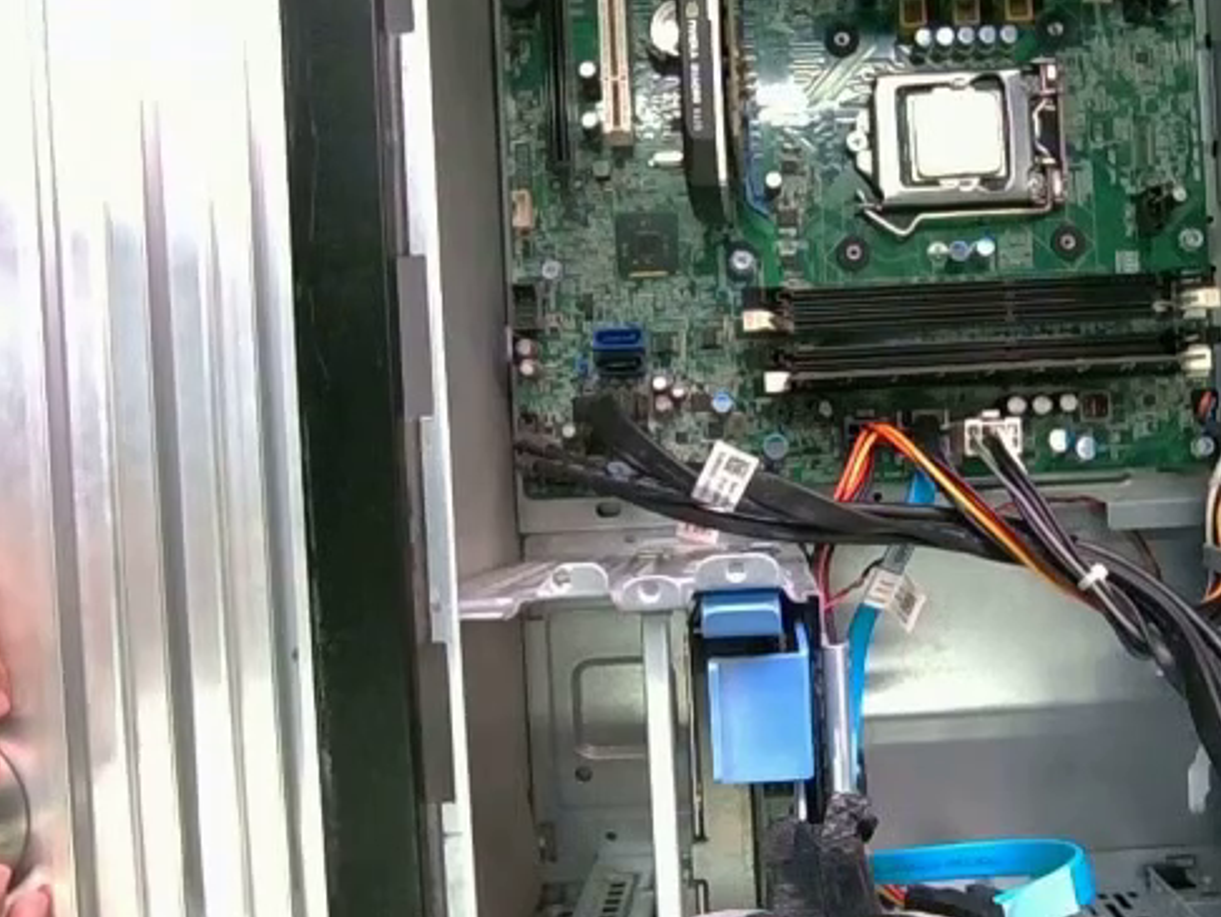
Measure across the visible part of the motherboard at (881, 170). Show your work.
Actual span ~ 24.5 cm
Opposite edges: (508, 170), (1204, 170)
Apparent span = 1204 - 508 = 696 px
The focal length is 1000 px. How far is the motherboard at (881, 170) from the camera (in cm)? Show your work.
Distance = focal length * actual span / apparent span = 1000 * 24.5 / 696 = 35.2 cm
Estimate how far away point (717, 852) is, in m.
0.212
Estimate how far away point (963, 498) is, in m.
0.297
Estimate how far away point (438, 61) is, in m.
0.277
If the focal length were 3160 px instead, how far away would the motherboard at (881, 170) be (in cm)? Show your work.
Distance = focal length * actual span / apparent span = 3160 * 24.5 / 696 = 111.2 cm
